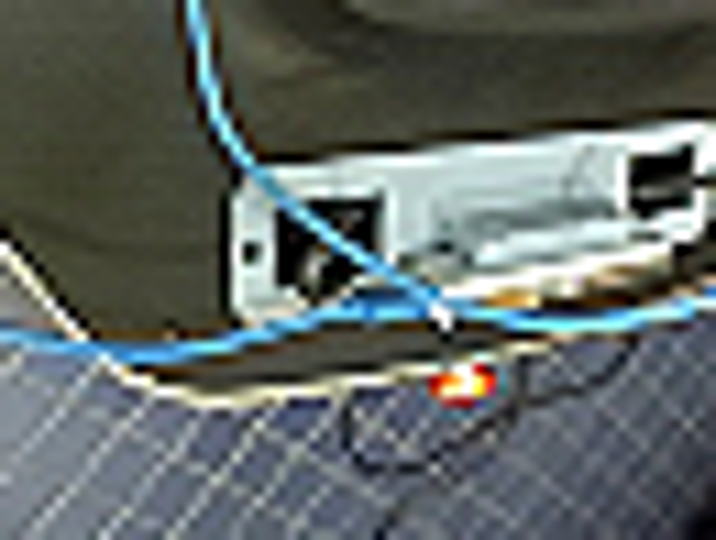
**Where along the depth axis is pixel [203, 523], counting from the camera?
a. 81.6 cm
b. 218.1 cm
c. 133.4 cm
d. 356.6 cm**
a

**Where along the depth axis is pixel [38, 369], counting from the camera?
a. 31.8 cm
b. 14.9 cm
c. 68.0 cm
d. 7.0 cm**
c

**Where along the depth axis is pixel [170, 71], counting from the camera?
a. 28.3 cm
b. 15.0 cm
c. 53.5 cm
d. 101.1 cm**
a

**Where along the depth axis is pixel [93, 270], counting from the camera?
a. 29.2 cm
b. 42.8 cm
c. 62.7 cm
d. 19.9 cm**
a

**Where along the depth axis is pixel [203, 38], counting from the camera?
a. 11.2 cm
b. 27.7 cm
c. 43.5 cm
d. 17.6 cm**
b

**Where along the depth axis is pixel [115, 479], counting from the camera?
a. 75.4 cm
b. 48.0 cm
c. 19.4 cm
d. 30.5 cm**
a

